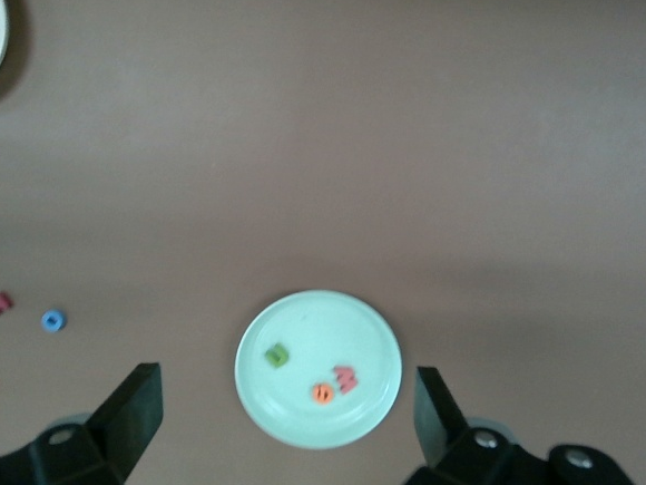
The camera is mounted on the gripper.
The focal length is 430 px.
Give me the depth of the blue plate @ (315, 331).
=> 52.5 centimetres.
How far apart sideways are the gripper tips and the blue plate, and in what direction?
=> Right: 0.9 centimetres.
